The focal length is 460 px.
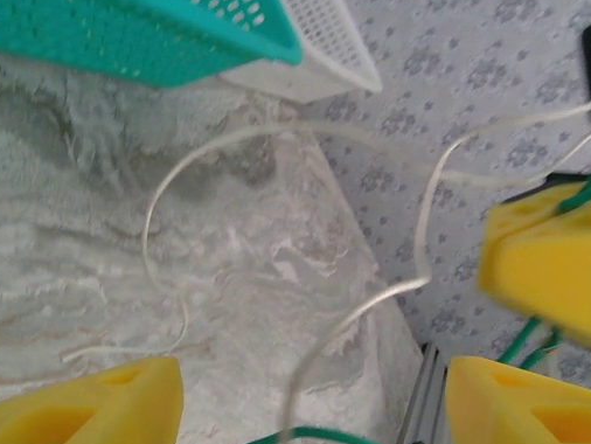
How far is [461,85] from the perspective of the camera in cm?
59.7

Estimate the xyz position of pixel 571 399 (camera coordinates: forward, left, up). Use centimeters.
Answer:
(7.1, -4.3, -2.8)

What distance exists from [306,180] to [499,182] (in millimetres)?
268

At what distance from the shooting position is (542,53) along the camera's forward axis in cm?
55.3

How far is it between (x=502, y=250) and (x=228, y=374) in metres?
0.215

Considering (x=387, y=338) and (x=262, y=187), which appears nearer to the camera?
(x=262, y=187)

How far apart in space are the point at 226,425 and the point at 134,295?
95 mm

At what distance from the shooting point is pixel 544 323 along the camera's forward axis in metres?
0.126

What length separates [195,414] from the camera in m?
0.261

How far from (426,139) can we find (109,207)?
0.472 meters

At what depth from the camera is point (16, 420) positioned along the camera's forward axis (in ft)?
0.225

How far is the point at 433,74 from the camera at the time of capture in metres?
0.608

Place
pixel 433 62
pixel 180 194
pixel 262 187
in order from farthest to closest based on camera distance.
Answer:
pixel 433 62
pixel 262 187
pixel 180 194

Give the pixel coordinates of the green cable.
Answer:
(336, 437)

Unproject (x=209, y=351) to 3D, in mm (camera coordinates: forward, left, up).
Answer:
(290, 54, -81)

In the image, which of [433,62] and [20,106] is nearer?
[20,106]

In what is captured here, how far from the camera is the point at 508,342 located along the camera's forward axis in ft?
2.077

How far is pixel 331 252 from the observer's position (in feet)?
1.647
